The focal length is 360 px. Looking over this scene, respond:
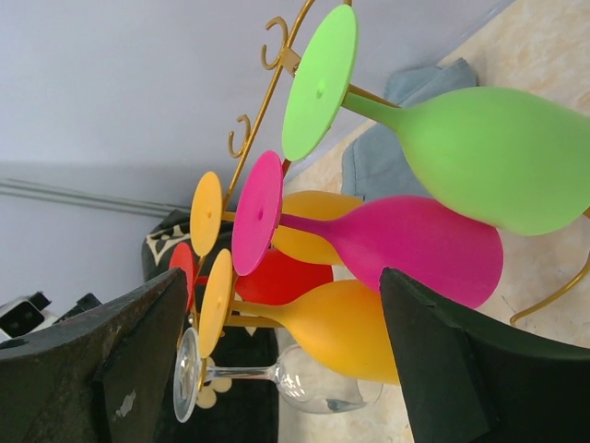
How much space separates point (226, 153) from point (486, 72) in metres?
0.525

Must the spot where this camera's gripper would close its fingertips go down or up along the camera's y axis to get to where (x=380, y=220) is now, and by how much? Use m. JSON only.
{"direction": "up", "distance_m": 0.023}

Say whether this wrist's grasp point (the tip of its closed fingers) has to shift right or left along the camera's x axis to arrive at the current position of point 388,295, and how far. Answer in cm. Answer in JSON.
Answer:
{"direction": "right", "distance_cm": 3.9}

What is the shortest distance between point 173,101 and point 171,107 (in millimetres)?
19

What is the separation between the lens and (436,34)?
0.518 m

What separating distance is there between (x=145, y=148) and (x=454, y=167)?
2.350 ft

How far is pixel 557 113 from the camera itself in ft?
0.628

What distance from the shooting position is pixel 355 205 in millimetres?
381

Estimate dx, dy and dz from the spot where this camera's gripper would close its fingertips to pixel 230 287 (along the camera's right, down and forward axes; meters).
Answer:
(-0.037, 0.020, 0.079)

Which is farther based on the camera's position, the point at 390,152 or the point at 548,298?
the point at 390,152

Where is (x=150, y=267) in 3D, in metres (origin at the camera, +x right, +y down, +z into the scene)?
(-0.344, 0.102, 0.860)

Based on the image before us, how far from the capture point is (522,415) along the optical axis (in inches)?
2.45

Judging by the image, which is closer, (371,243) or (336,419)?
(371,243)

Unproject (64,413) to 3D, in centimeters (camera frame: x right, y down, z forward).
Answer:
(-4.3, 3.5, 6.6)

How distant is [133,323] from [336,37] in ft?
0.476

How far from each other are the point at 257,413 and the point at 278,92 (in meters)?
0.650

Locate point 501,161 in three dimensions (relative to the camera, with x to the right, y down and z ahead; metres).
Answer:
(0.109, -0.033, 0.189)

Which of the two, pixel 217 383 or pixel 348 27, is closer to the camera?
pixel 348 27

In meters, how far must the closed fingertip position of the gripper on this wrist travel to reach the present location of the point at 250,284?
0.248

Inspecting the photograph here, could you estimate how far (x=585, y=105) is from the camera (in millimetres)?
372

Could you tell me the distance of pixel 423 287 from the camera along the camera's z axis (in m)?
0.117

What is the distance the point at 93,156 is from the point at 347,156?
0.552 m

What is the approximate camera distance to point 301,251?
36.4 centimetres

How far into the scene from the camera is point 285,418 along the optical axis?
766mm

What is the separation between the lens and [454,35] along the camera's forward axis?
51.6 centimetres

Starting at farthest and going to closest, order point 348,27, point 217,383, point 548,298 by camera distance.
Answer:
point 217,383, point 548,298, point 348,27

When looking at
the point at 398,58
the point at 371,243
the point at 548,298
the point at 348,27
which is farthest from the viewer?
the point at 398,58
